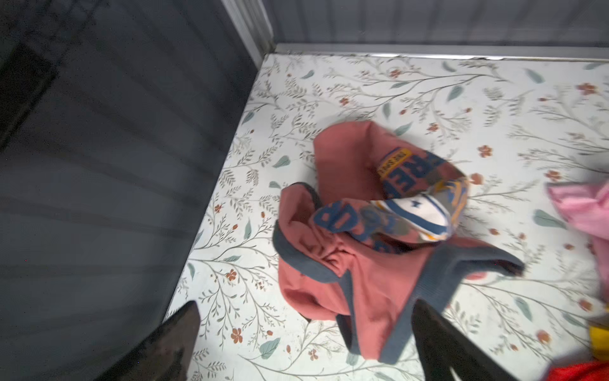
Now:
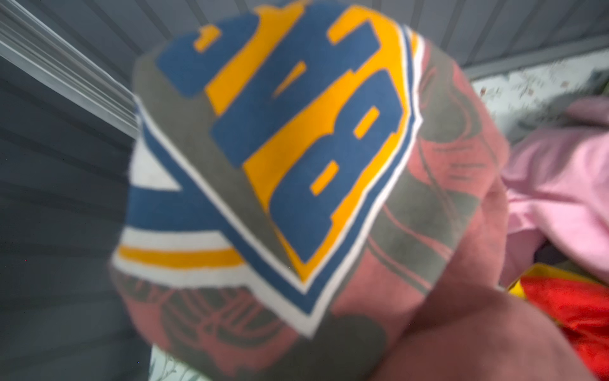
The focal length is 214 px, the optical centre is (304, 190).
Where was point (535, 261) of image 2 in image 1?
out of view
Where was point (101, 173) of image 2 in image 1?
[202, 41]
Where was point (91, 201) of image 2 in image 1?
[189, 63]
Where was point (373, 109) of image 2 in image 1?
out of view
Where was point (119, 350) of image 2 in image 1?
[176, 209]
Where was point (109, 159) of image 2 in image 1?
[211, 30]
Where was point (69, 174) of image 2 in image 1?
[180, 25]
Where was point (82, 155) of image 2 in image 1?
[193, 13]
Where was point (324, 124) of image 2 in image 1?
out of view
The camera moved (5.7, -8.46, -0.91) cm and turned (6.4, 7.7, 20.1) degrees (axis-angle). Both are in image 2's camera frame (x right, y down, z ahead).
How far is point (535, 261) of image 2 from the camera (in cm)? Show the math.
Match in image 1: out of view, so can't triangulate
Depth ≈ 24.5 cm
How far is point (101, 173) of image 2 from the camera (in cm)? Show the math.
Match in image 1: (202, 41)
Lens distortion: small, but non-square pixels can throw off triangulation
Depth ≈ 34.3 cm
